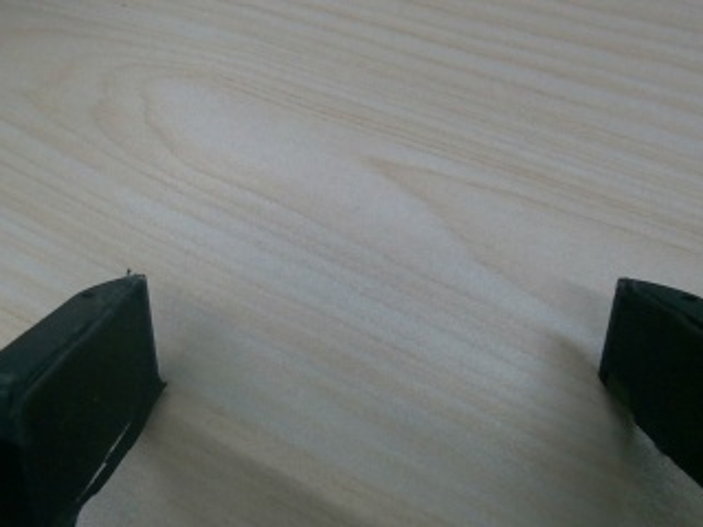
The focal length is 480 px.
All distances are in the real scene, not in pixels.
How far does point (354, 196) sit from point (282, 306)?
1.31 inches

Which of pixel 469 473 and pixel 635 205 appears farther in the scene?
pixel 635 205

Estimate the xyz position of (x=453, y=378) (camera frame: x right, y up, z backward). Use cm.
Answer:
(2.1, -2.3, -9.7)

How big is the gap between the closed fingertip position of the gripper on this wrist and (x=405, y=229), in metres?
0.017

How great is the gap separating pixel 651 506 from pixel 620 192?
70 mm

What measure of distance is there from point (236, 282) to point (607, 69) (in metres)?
0.121

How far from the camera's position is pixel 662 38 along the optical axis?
0.146 metres

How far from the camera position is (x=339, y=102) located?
0.435 feet

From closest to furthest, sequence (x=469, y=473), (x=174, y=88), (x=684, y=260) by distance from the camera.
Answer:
(x=469, y=473)
(x=684, y=260)
(x=174, y=88)

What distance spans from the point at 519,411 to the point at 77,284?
98mm

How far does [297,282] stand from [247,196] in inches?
1.06

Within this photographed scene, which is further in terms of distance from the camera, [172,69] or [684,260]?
[172,69]

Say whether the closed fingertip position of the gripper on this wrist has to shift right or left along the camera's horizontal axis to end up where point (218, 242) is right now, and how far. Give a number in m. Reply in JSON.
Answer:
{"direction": "left", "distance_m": 0.036}

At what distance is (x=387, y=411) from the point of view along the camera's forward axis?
9.4 centimetres

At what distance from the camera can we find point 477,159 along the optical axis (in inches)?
4.88

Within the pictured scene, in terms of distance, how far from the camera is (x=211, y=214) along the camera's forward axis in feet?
0.375

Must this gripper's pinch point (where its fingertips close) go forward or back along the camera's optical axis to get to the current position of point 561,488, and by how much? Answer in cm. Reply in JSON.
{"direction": "back", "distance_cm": 2.4}

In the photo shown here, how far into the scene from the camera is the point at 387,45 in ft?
0.472

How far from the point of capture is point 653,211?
117 mm

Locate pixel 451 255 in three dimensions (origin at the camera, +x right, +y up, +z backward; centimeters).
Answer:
(2.3, 0.2, -11.1)

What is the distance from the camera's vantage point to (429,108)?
0.132 meters

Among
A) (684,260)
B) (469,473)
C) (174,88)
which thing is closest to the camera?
(469,473)

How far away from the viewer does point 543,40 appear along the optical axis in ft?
0.472

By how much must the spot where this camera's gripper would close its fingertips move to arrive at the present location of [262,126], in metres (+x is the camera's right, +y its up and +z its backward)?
(-0.028, 0.043, -0.015)

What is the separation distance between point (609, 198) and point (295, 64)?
9.2 centimetres

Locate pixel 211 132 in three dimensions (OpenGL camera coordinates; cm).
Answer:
(-3.7, 3.5, -12.6)

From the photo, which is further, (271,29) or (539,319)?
(271,29)
